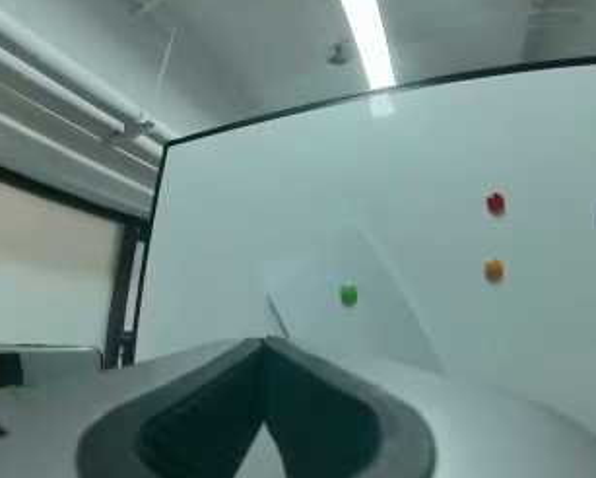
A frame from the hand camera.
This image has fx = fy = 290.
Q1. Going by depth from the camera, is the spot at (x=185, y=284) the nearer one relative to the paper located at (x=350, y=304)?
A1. No

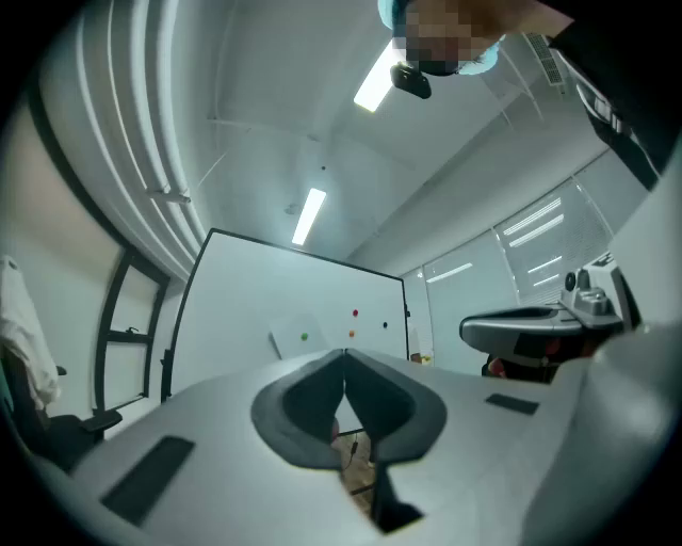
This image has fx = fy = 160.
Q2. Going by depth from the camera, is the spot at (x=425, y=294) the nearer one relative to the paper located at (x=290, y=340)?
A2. No

